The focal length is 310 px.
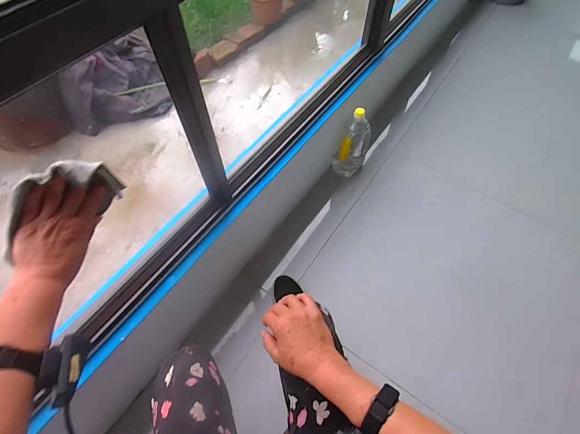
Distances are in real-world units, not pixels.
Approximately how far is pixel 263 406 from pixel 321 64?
1.93 meters

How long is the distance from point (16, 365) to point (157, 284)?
0.40 meters

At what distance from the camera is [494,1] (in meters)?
1.96

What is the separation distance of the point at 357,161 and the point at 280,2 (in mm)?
1352

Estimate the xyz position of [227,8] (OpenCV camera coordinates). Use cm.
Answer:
(-38.7, -129.5, 193.7)

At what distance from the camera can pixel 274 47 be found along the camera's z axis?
6.679 feet

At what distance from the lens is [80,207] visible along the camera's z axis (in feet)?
1.43

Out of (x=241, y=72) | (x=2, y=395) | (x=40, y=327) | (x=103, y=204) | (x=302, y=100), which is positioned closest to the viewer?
(x=2, y=395)

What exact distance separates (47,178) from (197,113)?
0.823 feet

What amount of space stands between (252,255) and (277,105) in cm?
92.6

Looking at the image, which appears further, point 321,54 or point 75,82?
point 321,54

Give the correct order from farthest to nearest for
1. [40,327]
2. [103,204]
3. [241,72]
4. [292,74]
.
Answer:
[292,74] → [241,72] → [103,204] → [40,327]

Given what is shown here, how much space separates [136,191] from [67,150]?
1.475ft

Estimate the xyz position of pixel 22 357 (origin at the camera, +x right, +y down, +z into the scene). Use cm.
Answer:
(-27.3, 14.3, 31.8)

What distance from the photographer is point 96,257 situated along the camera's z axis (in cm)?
117.6

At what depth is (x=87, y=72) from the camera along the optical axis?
1.42 meters

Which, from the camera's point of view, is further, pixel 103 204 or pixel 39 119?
pixel 39 119

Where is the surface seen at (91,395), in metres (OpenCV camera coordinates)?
(-0.503, 0.454, 0.792)

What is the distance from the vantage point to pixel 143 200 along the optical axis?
1.36 metres

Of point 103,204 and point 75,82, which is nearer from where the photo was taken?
point 103,204

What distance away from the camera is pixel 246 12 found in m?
2.00

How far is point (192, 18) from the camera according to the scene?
1797 millimetres
